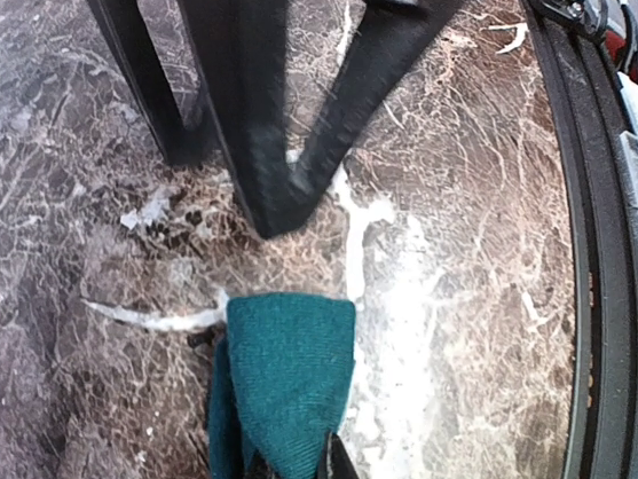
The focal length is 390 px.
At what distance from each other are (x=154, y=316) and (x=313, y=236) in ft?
0.190

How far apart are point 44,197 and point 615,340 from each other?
9.51 inches

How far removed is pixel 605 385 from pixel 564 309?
0.041m

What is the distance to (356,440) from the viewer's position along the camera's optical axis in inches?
4.32

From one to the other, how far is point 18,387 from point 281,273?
0.318ft

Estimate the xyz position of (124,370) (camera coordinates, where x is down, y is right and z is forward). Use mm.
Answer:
(40, -59, 105)

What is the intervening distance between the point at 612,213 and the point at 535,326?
3.41 inches

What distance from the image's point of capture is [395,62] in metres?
0.080

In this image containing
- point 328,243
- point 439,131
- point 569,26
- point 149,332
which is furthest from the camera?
point 569,26

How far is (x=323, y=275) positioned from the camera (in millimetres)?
127

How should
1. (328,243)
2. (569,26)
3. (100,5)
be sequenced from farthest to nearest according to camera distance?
(569,26), (328,243), (100,5)

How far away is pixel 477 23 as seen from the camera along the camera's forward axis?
0.647ft

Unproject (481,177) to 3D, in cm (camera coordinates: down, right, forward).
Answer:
(-2.6, 6.8, 15.3)

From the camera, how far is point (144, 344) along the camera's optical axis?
10.9 centimetres

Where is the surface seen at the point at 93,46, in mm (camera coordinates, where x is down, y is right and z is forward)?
(-91, -104, 147)

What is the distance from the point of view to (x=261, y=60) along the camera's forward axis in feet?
0.206

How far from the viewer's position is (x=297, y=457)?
0.073m

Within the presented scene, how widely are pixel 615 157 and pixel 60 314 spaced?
0.275 metres

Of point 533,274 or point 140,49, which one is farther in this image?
point 533,274

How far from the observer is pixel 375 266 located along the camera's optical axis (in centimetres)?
13.1

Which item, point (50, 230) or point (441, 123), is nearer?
point (50, 230)

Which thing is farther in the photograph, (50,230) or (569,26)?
(569,26)

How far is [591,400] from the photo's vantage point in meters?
0.127
